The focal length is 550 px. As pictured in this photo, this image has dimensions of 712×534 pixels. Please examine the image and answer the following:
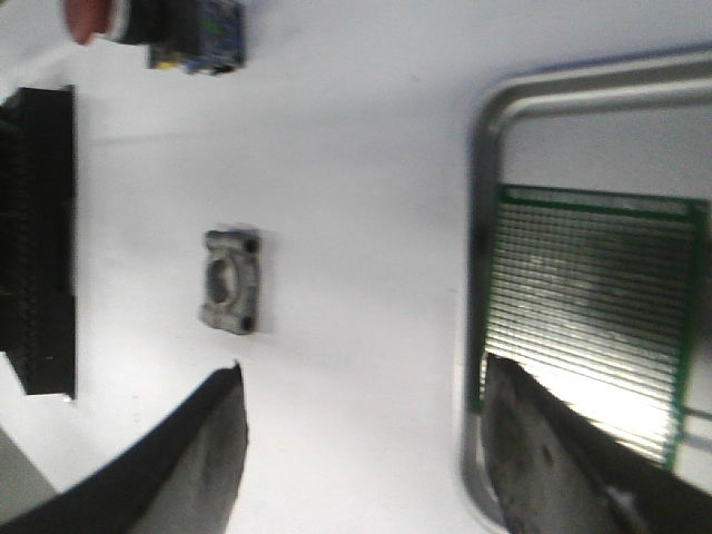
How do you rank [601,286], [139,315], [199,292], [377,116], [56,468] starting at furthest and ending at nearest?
[56,468]
[139,315]
[199,292]
[377,116]
[601,286]

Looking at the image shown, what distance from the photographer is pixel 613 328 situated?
16.0cm

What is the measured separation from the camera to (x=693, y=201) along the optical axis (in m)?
0.145

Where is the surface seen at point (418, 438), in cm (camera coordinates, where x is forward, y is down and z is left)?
(21.5, 7.2, -2.6)

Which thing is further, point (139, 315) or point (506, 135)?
point (139, 315)

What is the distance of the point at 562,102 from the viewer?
16.8cm

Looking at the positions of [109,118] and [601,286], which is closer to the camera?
[601,286]

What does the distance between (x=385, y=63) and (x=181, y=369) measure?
22.8cm

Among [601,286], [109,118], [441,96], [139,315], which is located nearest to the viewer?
[601,286]

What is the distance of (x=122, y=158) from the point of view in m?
0.397

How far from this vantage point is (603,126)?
6.31 inches

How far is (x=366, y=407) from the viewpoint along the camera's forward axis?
23.4cm

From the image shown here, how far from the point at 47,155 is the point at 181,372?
9.27 inches

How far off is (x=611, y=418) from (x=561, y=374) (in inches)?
0.71

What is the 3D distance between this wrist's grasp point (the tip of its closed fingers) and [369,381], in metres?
0.118

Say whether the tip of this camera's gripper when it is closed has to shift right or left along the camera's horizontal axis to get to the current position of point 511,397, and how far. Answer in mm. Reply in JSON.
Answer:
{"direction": "right", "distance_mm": 25}

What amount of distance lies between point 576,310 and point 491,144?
2.38 inches

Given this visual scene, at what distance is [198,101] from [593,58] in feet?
0.744

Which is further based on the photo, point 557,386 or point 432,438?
point 432,438

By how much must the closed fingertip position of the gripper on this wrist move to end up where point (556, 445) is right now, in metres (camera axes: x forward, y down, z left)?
(-0.037, -0.004, -0.027)

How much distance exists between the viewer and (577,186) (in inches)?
6.53

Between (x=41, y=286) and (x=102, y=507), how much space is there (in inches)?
17.74

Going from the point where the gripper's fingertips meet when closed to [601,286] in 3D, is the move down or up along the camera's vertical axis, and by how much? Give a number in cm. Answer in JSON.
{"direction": "up", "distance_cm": 2.2}

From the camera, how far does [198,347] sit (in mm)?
330

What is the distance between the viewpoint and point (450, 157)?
7.90 inches

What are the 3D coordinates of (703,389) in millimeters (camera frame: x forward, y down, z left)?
(145, 36, -92)

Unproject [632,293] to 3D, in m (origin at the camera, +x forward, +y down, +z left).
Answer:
(0.156, 0.011, -0.079)
